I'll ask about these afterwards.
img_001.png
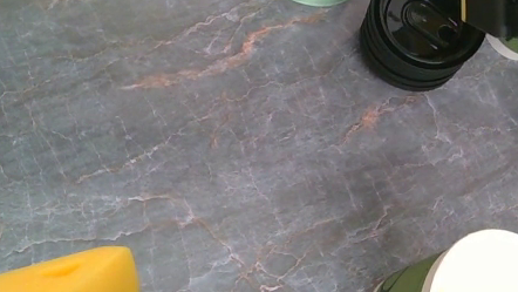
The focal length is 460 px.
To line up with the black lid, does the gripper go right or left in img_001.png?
right
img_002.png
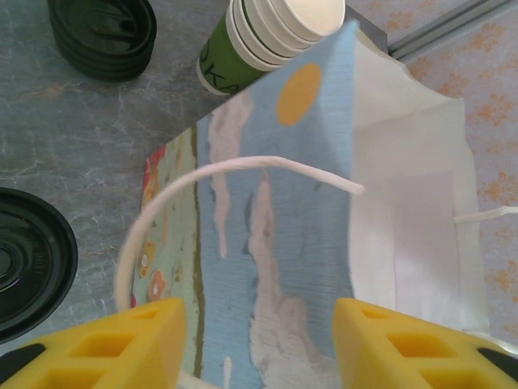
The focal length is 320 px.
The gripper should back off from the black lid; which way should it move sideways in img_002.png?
right
